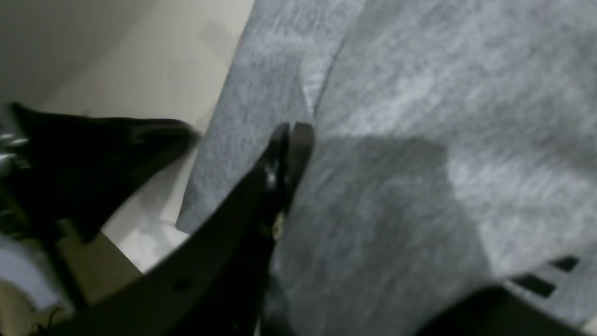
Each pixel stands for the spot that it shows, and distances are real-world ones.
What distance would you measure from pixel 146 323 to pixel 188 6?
0.825 feet

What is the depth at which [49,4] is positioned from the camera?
326 mm

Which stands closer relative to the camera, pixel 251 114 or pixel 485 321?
pixel 485 321

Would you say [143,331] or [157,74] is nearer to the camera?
[143,331]

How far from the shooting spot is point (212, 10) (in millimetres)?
234

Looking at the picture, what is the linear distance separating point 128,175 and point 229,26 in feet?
0.41

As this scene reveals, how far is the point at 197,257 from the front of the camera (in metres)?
0.06

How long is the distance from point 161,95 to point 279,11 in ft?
0.40

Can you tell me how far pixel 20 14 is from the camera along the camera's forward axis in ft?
1.15

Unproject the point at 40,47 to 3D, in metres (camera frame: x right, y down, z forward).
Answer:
(-0.262, -0.122, 0.334)

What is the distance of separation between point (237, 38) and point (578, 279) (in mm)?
242

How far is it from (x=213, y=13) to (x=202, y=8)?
0.01m

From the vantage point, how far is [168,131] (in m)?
0.22

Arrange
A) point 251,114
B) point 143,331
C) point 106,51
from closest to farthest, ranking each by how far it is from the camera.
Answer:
point 143,331
point 251,114
point 106,51

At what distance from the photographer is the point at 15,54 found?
1.168 ft

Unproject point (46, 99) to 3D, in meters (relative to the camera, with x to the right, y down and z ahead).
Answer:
(-0.253, -0.068, 0.330)

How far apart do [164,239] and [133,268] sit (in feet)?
0.16

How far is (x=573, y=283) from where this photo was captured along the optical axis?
138 mm

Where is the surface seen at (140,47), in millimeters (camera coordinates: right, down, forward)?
(-130, -100, 269)

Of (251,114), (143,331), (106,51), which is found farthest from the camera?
(106,51)

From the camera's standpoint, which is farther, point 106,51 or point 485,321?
point 106,51

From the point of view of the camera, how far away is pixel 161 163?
0.23 meters

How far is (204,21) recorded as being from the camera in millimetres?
238
